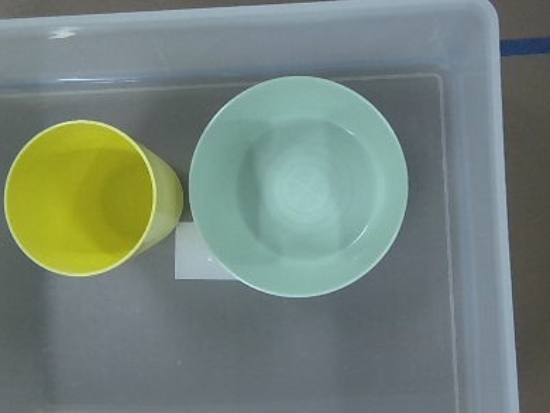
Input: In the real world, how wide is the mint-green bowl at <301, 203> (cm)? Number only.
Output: 12.0
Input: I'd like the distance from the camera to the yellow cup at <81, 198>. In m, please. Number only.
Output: 0.381
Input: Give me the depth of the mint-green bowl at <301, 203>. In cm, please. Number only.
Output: 40.0
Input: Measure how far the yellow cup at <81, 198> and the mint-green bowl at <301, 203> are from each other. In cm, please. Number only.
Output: 12.8
